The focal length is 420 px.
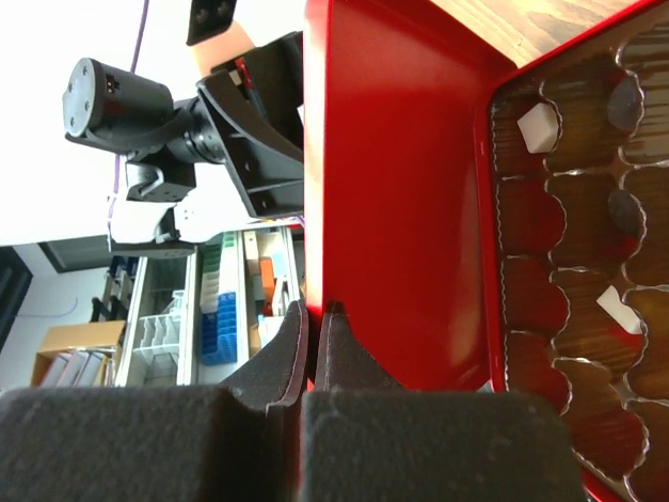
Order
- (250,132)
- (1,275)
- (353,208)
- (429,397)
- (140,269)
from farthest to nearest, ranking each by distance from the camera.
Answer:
(1,275), (140,269), (250,132), (353,208), (429,397)

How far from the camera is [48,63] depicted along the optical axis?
643mm

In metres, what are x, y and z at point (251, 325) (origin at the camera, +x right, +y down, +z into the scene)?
(-0.491, 0.436, 2.471)

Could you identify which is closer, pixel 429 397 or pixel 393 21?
pixel 429 397

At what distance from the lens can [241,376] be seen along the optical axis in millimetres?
81

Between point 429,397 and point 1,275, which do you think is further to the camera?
point 1,275

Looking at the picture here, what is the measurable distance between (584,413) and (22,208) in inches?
38.68

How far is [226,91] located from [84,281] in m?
3.355

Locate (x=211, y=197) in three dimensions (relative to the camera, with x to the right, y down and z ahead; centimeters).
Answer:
(-17.4, -7.7, 59.6)

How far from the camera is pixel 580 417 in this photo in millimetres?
194

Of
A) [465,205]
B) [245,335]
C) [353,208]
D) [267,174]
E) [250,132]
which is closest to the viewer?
[353,208]

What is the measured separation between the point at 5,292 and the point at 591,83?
12.186 feet

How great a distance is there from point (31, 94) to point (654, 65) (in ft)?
2.692

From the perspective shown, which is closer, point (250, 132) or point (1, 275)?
point (250, 132)

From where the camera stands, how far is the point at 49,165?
76.9 cm

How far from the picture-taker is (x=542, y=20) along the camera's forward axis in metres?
0.249

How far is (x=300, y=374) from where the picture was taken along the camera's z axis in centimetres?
8.3

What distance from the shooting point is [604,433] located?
0.600ft

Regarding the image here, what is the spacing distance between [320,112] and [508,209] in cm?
14.0

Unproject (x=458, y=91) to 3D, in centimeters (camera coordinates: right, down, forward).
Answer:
(5.8, -7.5, 19.5)

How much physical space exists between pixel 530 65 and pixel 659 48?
5.1cm

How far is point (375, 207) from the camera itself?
15.8 centimetres

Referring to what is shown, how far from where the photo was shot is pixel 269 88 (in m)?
0.287
